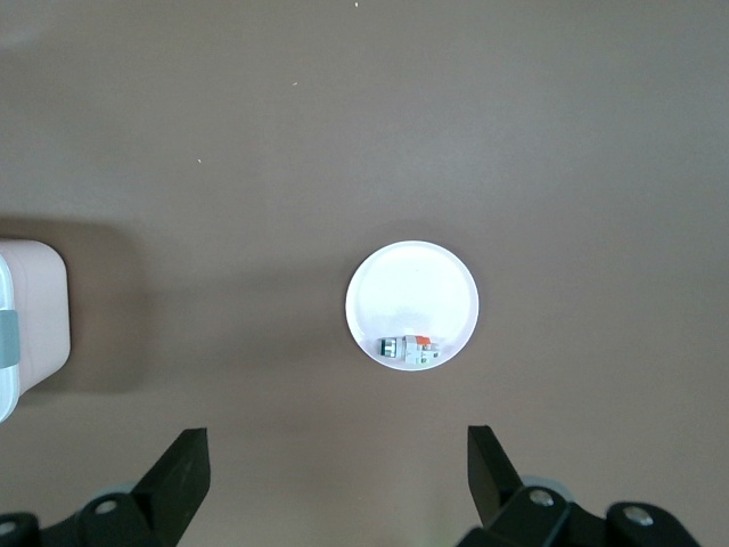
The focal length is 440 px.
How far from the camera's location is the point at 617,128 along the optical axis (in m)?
0.591

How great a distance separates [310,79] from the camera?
1.928ft

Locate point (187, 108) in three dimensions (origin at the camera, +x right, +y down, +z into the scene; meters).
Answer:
(-0.244, -0.227, 0.596)

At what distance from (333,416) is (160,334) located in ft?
0.926

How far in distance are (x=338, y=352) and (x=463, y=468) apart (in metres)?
0.262

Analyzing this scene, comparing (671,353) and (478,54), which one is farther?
(671,353)

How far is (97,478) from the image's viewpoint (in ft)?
2.226

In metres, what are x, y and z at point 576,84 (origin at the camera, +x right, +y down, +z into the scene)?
(0.280, -0.254, 0.583)

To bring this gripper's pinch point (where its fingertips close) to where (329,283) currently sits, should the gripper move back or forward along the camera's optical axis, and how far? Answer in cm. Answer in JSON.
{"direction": "forward", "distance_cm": 46.5}

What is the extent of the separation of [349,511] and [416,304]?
1.125 feet

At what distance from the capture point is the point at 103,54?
0.587 m

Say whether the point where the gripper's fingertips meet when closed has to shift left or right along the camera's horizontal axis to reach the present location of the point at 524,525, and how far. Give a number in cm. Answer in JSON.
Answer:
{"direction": "right", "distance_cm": 4.5}

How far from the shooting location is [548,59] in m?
0.579

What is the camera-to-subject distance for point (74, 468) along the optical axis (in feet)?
2.221

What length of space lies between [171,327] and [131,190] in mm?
202

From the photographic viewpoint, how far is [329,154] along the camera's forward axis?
0.602 meters

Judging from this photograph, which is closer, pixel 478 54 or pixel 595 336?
pixel 478 54

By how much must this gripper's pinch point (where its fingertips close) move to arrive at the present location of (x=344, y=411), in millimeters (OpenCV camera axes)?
(-22, 144, 493)

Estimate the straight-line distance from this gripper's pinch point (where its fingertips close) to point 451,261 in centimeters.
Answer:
47.4

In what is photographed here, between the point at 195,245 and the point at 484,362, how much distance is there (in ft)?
1.473

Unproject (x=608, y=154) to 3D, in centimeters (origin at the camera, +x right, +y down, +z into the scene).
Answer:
(33.0, -16.5, 59.6)

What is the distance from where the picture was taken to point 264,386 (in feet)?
2.141

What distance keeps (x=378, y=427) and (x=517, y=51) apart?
0.561m

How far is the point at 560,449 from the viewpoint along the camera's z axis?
2.168 ft
